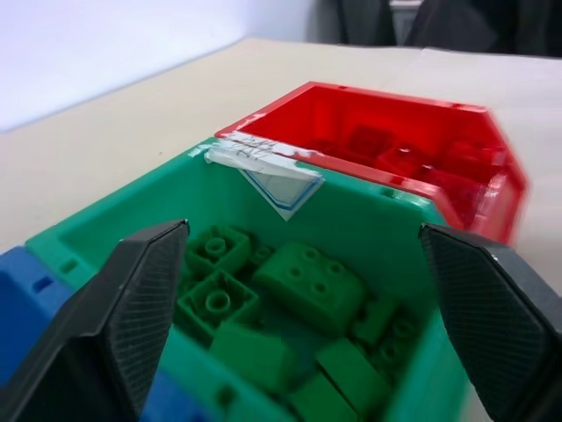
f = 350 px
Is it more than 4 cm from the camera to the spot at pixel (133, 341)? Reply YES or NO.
YES
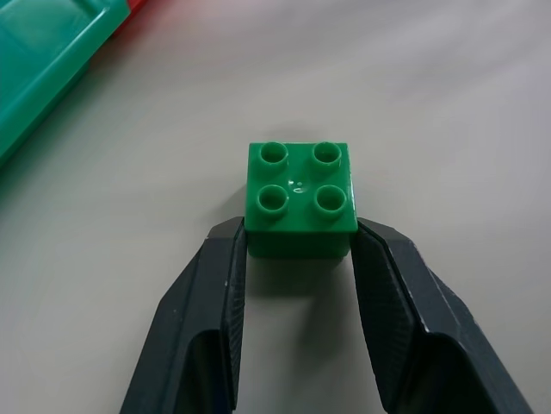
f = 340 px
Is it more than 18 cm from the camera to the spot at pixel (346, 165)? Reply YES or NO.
NO
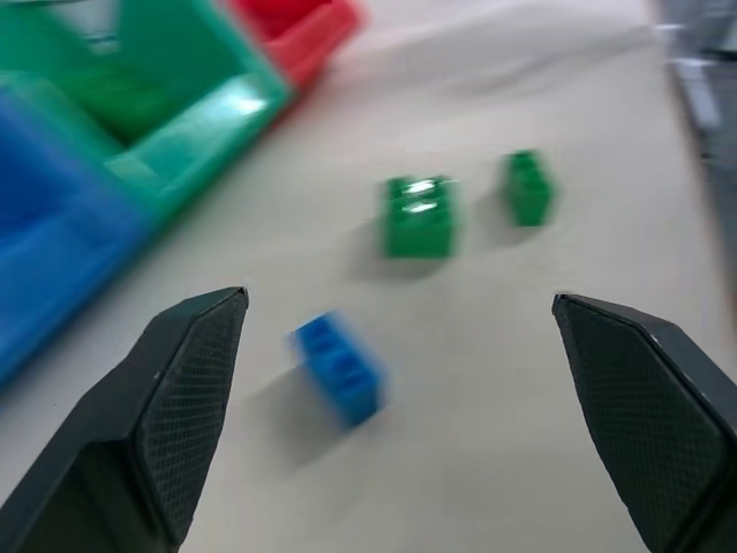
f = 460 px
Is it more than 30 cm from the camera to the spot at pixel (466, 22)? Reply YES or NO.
YES
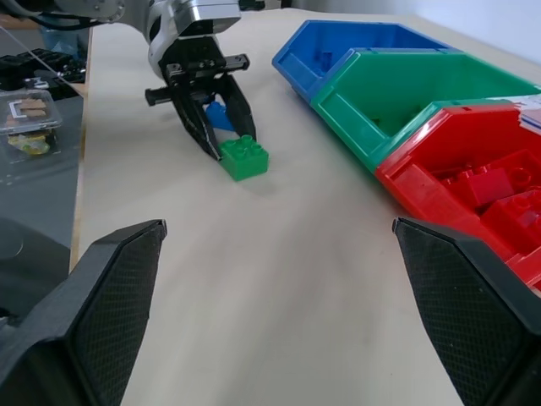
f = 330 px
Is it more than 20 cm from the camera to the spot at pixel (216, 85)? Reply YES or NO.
YES
